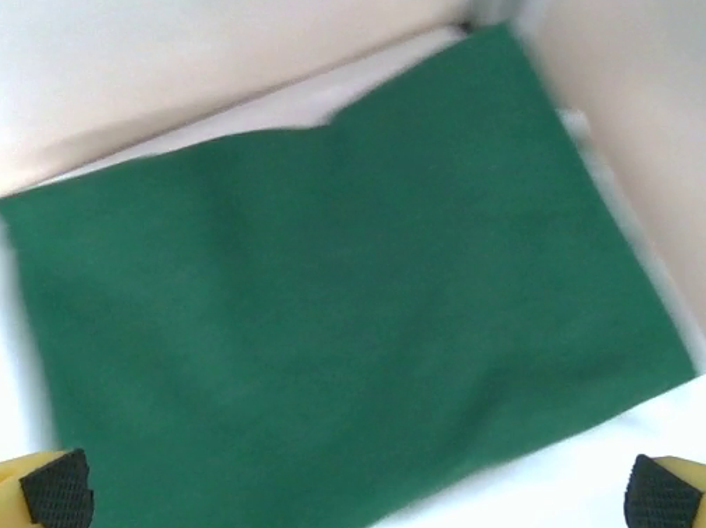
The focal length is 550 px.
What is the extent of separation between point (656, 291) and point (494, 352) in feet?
0.291

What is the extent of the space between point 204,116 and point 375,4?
0.431 ft

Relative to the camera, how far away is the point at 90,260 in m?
0.286

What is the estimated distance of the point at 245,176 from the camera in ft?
1.008

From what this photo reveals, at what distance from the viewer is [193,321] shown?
0.914ft

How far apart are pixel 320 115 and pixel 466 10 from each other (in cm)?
13.2

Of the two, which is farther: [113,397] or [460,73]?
[460,73]

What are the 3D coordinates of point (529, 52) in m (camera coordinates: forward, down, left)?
(0.312, -0.119, -0.099)

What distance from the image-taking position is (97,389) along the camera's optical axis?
10.47 inches

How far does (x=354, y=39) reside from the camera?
0.372 metres

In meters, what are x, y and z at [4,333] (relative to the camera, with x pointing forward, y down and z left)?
(0.303, 0.039, 0.195)

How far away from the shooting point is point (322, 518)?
0.791 ft

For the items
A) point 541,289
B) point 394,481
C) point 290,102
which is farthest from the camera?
point 290,102

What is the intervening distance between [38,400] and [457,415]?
0.728ft

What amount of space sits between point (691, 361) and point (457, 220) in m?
0.135

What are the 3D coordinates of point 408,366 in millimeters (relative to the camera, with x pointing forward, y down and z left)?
(273, 51, -28)

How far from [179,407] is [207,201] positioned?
10.9cm

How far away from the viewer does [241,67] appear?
1.133 feet

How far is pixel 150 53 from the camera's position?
30.6cm

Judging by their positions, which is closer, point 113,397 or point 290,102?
point 113,397

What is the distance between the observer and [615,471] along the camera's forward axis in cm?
27.5

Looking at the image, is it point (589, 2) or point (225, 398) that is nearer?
point (225, 398)

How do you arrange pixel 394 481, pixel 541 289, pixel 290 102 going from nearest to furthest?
pixel 394 481 < pixel 541 289 < pixel 290 102
